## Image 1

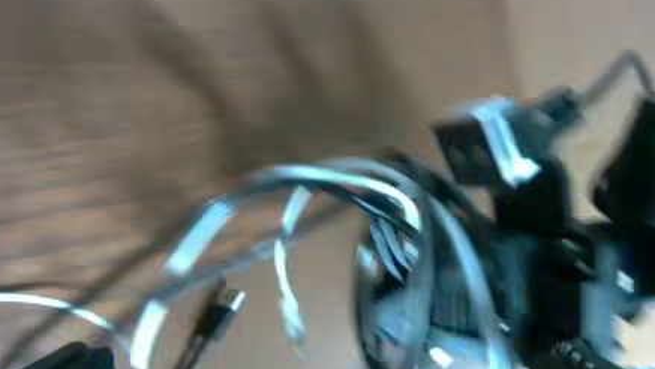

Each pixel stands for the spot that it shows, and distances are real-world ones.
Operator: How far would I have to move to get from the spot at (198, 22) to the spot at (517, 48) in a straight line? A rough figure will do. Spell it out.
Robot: sixty-seven centimetres
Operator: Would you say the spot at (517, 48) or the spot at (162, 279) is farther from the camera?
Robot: the spot at (517, 48)
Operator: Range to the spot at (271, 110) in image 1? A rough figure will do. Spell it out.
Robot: thirty-five centimetres
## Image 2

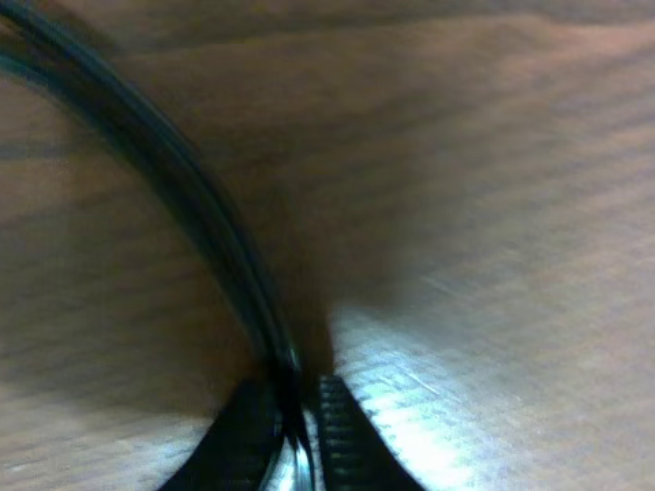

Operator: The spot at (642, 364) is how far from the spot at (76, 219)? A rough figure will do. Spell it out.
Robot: thirteen centimetres
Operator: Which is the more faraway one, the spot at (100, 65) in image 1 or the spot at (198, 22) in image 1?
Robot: the spot at (198, 22) in image 1
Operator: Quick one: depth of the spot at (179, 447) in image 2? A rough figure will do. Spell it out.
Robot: ten centimetres
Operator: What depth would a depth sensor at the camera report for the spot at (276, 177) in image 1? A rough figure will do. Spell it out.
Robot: thirty-five centimetres
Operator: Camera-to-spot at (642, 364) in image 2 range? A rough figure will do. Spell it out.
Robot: eleven centimetres
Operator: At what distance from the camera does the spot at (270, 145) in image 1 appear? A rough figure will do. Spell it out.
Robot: thirty-five centimetres
